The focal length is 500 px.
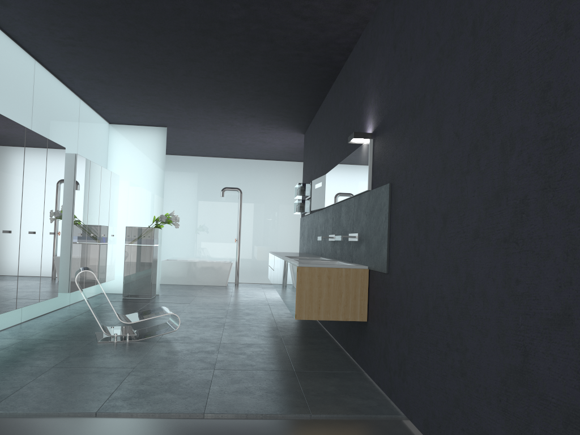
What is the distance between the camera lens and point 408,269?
3906mm

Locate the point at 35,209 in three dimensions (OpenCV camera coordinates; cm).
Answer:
(-329, -24, 650)

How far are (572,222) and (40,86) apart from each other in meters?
7.57

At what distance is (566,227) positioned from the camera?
6.60ft

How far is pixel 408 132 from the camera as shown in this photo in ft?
13.3

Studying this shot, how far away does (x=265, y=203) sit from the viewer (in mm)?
15306

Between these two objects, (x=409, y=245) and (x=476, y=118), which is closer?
(x=476, y=118)

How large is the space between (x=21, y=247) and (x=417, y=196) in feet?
15.9

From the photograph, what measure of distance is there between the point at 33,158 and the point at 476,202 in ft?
18.5

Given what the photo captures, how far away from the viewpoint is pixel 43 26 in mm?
6065

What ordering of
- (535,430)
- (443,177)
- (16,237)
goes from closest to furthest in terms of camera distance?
(535,430)
(443,177)
(16,237)

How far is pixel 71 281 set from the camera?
7.98m

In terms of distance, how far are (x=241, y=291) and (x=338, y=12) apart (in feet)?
27.9

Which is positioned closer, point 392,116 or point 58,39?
point 392,116

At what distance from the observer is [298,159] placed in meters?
15.1

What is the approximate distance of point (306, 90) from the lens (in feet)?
27.0

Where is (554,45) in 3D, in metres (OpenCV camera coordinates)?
(1.13, -0.78, 2.14)

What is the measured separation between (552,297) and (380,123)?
10.2 feet

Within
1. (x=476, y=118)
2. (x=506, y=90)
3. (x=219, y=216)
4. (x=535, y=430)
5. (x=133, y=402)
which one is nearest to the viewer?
(x=535, y=430)

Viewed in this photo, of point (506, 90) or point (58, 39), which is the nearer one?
point (506, 90)

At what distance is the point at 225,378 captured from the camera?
472cm

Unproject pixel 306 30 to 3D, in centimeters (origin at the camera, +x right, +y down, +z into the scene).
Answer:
(20, -232, 588)

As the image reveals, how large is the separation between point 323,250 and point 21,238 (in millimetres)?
4263
